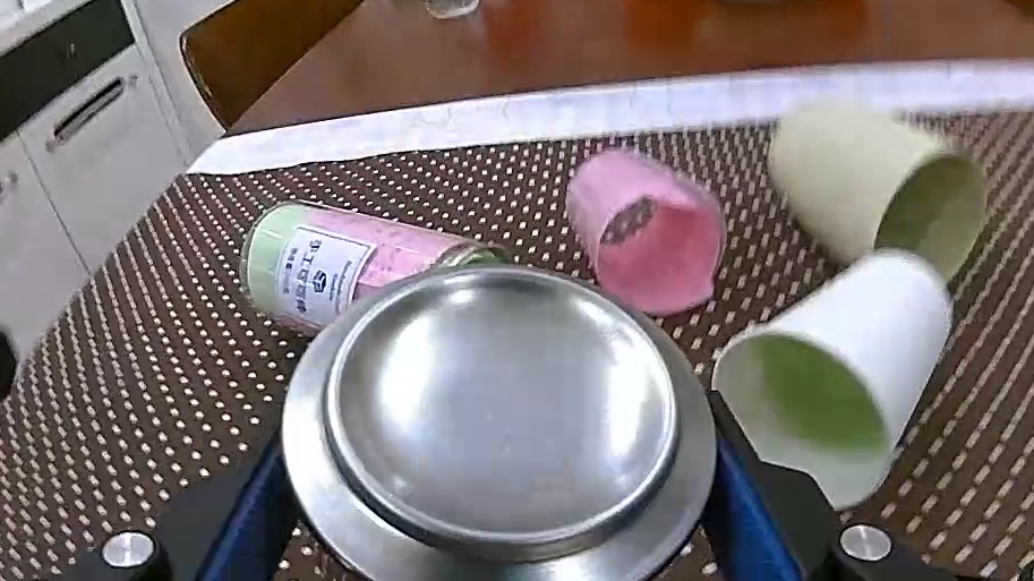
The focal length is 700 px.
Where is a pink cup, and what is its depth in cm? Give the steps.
Pixel: (651, 230)
Opposite edges: (568, 193), (715, 272)
Apparent size = √((715 − 568)² + (272 − 193)²) = 167 px
Actual size ≈ 8.2 cm
Depth = focal length × actual size / apparent size = 700 × 8.2 / 167 = 34.4 cm
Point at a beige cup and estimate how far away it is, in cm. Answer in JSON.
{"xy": [865, 179], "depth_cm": 27.5}
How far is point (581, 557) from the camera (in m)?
0.080
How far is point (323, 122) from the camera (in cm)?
61.6
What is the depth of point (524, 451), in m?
0.087
